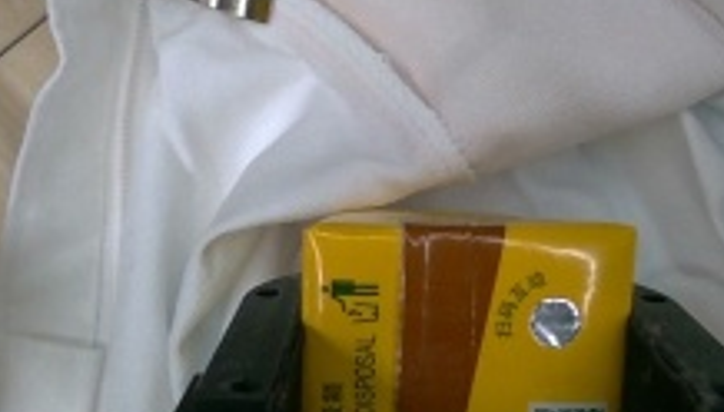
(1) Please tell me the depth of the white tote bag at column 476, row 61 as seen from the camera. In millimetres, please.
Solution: 167 millimeters
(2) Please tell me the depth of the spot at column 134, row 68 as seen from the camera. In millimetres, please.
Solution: 188 millimeters
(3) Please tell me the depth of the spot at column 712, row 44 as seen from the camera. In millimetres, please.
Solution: 171 millimeters
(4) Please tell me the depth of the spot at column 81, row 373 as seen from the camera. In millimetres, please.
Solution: 190 millimeters
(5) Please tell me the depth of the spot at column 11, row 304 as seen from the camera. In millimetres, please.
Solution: 186 millimeters
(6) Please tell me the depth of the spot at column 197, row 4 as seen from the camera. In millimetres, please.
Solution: 189 millimeters
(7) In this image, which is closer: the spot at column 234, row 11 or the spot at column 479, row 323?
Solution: the spot at column 479, row 323
